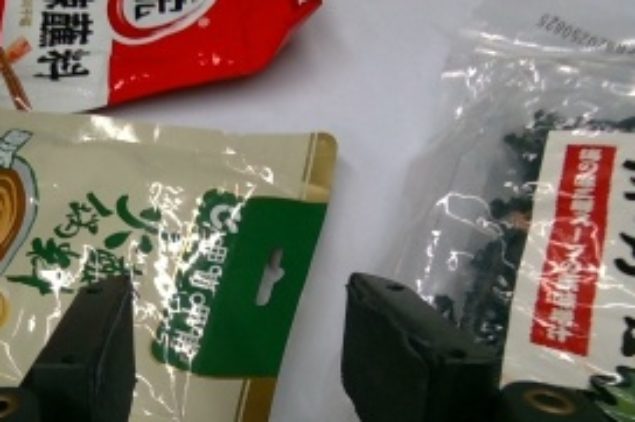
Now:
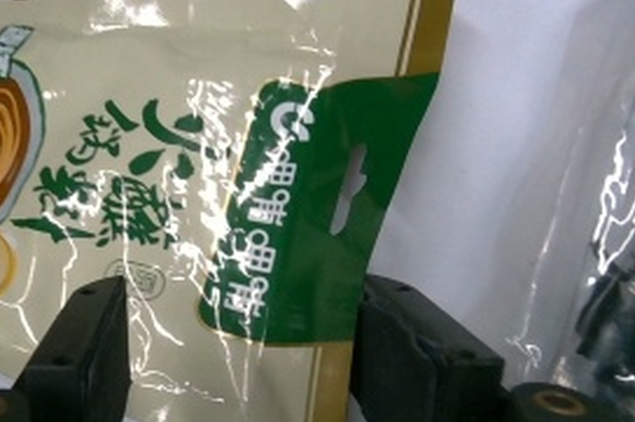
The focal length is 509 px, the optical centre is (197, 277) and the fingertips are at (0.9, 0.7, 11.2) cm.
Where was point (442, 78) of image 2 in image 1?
[330, 201]
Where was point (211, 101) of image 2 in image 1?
[167, 200]
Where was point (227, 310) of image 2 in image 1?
[173, 349]
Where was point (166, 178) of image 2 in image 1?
[131, 252]
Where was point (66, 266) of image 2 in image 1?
[50, 315]
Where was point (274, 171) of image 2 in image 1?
[211, 252]
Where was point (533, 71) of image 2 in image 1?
[384, 197]
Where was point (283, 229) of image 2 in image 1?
[216, 294]
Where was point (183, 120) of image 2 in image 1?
[146, 211]
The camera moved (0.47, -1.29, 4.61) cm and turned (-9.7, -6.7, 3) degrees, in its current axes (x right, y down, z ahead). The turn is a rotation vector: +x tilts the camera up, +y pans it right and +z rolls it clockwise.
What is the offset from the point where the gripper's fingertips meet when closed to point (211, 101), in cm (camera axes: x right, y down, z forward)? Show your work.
Same point in image 1: (167, 200)
Lens distortion: small
Corrected for the turn = (167, 200) rotated by (9.7, 6.7, -3) degrees = (220, 109)
Disparity in x = 220 - 211 = 9 px, too small to triangulate
Depth by eye ≈ 14.4 cm
Right of the camera = (x - centre x) · depth / focal length = (211 - 197) · 14.4 / 509 = 0.4 cm
Down from the camera = (y - centre y) · depth / focal length = (101 - 277) · 14.4 / 509 = -5.0 cm
From the fingertips = (right, down, depth) - fingertips = (0.4, -5.0, 14.4) - (0.9, 0.7, 11.2) = (-0.5, -5.7, 3.2) cm
Between the fingers? no
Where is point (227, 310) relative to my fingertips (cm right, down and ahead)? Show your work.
Same point in image 1: (173, 349)
Lens distortion: small
Corrected for the turn = (173, 349) rotated by (9.7, 6.7, -3) degrees = (234, 262)
Disparity in y = 262 - 310 = -48 px
Pixels from centre = 262 - 277 = -15 px
Depth = (focal length · move down - pixels from centre · move ahead) / disparity = (509 · (-1.29) - (-15) · 4.61) / (-48) = (-656.61 - (-69.15)) / (-48) = -587.46 / (-48) = 12.2 cm
Right of the camera = (x - centre x) · depth / focal length = (227 - 197) · 12.2 / 509 = 0.7 cm
Down from the camera = (y - centre y) · depth / focal length = (310 - 277) · 12.2 / 509 = 0.8 cm
From the fingertips = (right, down, depth) - fingertips = (0.7, 0.8, 12.2) - (0.9, 0.7, 11.2) = (-0.2, 0.1, 1.0) cm
Between the fingers? maybe
